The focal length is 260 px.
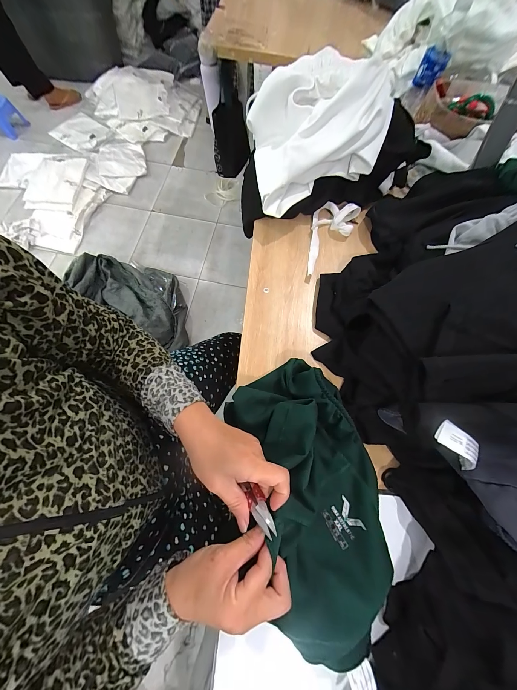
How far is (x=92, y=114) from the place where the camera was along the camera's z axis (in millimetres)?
1596

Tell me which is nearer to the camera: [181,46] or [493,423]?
[493,423]

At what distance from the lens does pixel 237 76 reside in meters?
0.827

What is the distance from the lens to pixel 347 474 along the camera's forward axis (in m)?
0.374

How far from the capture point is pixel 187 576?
24.4 centimetres

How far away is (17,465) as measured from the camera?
183 millimetres

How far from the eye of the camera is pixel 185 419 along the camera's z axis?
0.939 ft

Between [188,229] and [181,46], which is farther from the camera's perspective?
[181,46]

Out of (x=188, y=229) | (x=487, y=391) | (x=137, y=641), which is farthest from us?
(x=188, y=229)

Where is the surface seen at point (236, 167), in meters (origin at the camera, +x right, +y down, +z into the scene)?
(-0.095, -0.766, 1.100)

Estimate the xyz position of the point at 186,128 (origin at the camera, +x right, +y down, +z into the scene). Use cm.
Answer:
(-45.3, -135.6, 160.1)

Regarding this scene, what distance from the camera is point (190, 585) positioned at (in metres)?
0.238

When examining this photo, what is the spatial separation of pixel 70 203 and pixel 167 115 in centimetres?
80.4

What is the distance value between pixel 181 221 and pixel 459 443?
156.0cm

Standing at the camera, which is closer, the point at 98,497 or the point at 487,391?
the point at 98,497

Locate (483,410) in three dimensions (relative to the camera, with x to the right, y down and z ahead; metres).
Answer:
(0.291, 0.085, 0.329)

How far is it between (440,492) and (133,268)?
1.363m

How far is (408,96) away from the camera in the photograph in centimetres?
72.6

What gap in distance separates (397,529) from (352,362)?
0.836 ft

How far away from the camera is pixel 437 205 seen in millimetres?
508

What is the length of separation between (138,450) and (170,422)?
0.076 meters

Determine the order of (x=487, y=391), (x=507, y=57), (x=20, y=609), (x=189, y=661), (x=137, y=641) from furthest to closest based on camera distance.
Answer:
(x=189, y=661) > (x=507, y=57) > (x=487, y=391) > (x=137, y=641) > (x=20, y=609)

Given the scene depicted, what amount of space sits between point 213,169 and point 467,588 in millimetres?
1918
